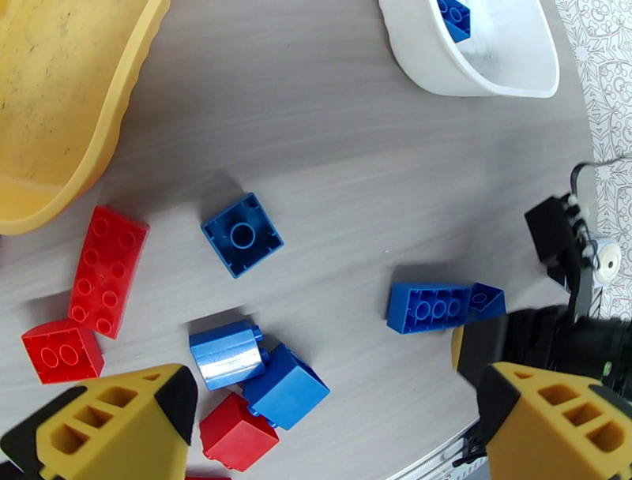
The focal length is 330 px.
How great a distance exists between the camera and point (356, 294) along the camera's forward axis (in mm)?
219

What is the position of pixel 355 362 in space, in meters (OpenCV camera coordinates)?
(0.021, 0.093, 0.225)

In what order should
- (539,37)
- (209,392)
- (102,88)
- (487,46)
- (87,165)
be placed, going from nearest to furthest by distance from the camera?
(87,165) → (102,88) → (209,392) → (539,37) → (487,46)

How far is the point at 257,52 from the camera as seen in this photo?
0.571 feet

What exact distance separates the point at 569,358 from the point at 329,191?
7.66 inches

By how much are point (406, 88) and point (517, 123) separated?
0.494 ft

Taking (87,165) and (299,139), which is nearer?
(87,165)

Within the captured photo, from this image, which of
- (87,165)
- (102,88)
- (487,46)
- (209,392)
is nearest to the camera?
(87,165)

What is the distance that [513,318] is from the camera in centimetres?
18.8

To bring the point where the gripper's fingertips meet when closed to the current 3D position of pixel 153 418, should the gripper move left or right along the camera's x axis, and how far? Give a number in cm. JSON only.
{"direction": "left", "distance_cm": 4.7}

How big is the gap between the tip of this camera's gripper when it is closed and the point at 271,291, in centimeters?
11.0

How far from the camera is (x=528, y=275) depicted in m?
0.312

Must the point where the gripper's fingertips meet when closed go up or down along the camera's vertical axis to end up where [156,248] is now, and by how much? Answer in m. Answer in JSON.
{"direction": "up", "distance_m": 0.039}

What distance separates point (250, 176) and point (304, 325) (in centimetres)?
9.8

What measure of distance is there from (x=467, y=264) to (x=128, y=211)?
254 mm

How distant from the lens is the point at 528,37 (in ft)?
0.713

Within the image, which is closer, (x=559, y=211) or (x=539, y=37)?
(x=559, y=211)

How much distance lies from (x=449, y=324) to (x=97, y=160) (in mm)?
237

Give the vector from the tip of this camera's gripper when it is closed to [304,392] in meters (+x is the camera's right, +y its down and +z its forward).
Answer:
(-0.015, 0.044, 0.084)

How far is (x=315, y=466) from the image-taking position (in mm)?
221

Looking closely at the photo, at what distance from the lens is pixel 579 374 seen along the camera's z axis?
0.147 metres

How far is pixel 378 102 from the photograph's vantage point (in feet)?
0.693

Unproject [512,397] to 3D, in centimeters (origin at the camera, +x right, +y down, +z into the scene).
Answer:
(5.0, 4.5, 7.1)

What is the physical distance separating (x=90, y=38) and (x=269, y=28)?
0.376 ft

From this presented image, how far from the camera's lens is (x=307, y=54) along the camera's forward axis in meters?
0.187

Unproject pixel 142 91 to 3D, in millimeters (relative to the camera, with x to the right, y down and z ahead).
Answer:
(-102, -78, 149)

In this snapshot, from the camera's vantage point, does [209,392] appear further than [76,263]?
Yes
